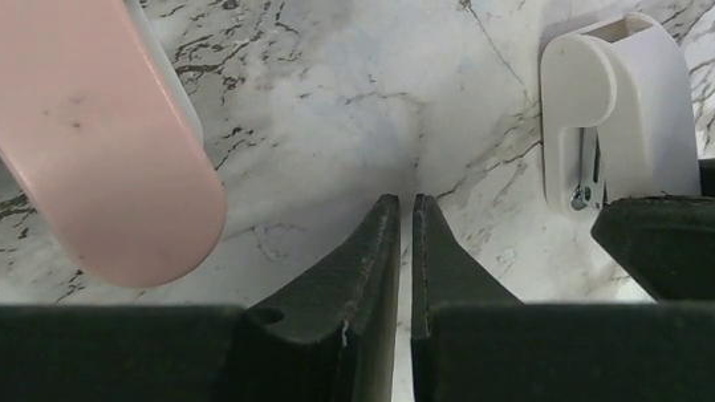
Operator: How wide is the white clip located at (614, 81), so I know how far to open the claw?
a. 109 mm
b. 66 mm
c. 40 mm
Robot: c
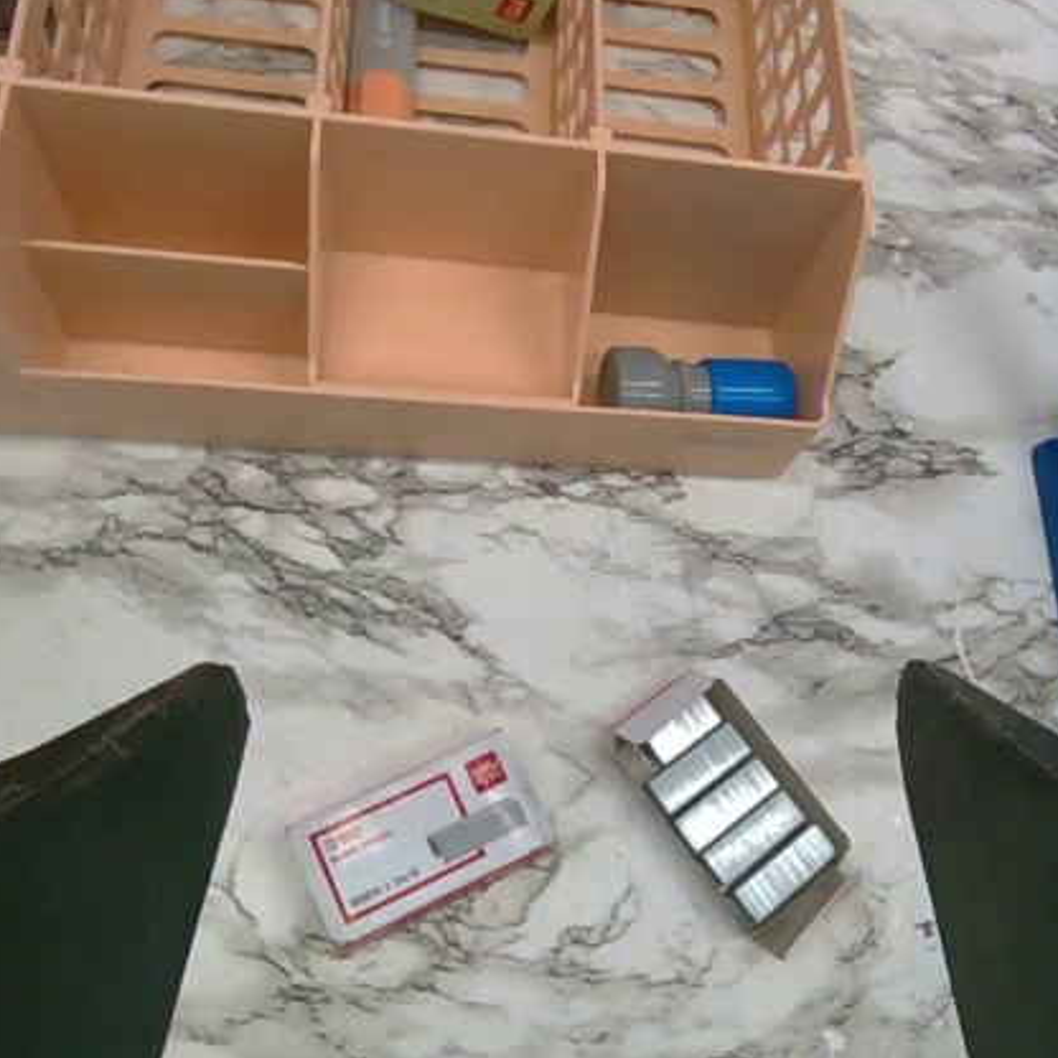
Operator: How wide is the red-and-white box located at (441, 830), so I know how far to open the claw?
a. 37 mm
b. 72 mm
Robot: a
